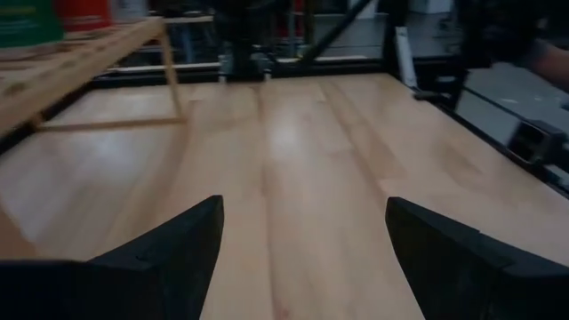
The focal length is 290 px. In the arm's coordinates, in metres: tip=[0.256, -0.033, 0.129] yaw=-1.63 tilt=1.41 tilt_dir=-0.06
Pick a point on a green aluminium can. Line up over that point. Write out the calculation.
Green aluminium can: pixel (30, 25)
Going straight down, the gripper lands: below the image
Offset right in the image ≈ -0.191 m
Offset up in the image ≈ 0.138 m
Image right, in the arm's axes = (cos(yaw), sin(yaw)) = (cos(-1.63), sin(-1.63)) = (-0.059, -0.998)
Image up, in the arm's axes = (-sin(yaw), cos(yaw)) = (0.998, -0.059)
Move = offset right · image right + offset up · image up = -0.191 · (-0.059, -0.998) + 0.138 · (0.998, -0.059) = (0.149, 0.182) m
New position = tip + move = (0.256, -0.033) + (0.149, 0.182) = (0.405, 0.149) m
Length of the move = √(0.149² + 0.182²) = 0.235 m
Lined up before moving (within 0.02 m)? 0.235 ≥ 0.02, so no
